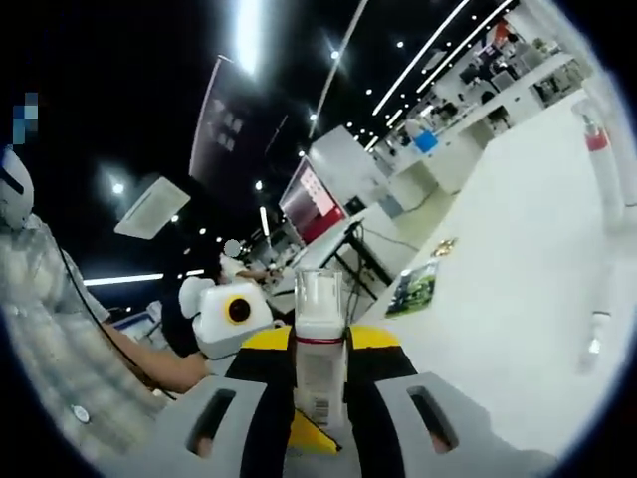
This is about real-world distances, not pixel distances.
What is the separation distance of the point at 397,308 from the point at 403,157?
3.500 meters

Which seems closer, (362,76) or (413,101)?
(362,76)

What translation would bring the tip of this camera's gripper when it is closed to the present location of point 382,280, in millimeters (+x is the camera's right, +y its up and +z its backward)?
(239, -126, -684)

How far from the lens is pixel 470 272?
308 mm

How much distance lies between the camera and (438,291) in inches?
13.63

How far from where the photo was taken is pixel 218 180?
2.673 feet

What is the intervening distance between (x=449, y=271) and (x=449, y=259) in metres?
0.044

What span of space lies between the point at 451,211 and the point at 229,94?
0.801 meters

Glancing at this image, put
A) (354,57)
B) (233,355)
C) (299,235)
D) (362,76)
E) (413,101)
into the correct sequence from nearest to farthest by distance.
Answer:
(233,355) → (299,235) → (354,57) → (362,76) → (413,101)

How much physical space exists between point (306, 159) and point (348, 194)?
171.68 inches

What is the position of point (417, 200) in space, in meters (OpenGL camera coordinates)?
(1.744, 0.622, -3.485)

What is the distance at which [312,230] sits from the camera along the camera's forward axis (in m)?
0.779

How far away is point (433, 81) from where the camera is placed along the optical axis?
379.3 centimetres

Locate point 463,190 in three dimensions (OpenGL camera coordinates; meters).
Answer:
(0.510, 0.159, -0.617)

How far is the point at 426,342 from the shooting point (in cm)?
26.4

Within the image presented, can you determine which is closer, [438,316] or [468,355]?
[468,355]

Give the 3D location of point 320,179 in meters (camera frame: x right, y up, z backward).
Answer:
(0.001, 0.163, -0.608)

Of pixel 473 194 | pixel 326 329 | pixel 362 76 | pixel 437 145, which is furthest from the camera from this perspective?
pixel 362 76

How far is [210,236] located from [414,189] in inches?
177.12

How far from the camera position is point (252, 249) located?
15.403 ft

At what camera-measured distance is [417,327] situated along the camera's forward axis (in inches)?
12.24

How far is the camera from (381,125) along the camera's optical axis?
492.7cm

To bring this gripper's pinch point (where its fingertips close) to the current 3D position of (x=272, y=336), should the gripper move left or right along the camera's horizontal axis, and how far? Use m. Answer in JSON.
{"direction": "left", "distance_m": 0.035}

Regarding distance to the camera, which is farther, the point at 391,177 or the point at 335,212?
the point at 391,177

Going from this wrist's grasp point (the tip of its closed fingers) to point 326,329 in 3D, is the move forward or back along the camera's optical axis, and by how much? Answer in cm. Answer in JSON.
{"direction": "back", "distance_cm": 2.9}

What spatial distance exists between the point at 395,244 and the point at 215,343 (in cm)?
216.6

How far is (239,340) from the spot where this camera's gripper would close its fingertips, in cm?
9.7
